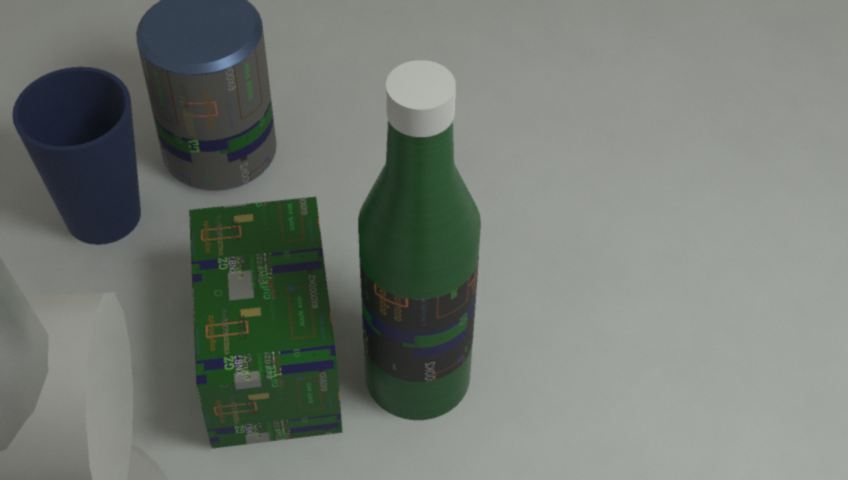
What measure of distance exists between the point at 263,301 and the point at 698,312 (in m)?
0.260

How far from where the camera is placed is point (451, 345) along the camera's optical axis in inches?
26.11

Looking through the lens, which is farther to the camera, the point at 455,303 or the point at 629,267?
the point at 629,267

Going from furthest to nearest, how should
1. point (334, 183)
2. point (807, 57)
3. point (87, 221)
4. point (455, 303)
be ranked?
1. point (807, 57)
2. point (334, 183)
3. point (87, 221)
4. point (455, 303)

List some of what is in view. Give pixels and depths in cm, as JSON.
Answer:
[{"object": "cup", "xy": [90, 169], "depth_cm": 72.4}, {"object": "bottle", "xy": [419, 253], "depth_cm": 59.9}]

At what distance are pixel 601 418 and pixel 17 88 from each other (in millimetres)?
455

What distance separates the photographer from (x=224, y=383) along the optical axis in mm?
651

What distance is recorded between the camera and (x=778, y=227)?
2.629 feet

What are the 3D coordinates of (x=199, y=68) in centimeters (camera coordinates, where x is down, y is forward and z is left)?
(-9.8, 73.0, 12.8)

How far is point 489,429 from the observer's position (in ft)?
2.327

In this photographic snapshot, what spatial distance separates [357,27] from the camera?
2.993 ft

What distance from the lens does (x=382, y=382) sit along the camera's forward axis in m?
0.695

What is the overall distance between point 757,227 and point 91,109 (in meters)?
0.415

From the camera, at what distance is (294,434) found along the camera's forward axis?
0.700 m

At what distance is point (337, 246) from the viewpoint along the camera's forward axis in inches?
31.04

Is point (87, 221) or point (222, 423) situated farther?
point (87, 221)

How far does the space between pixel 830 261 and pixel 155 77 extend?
42.1 cm

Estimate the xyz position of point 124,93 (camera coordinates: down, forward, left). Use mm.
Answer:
(-84, 734, 172)
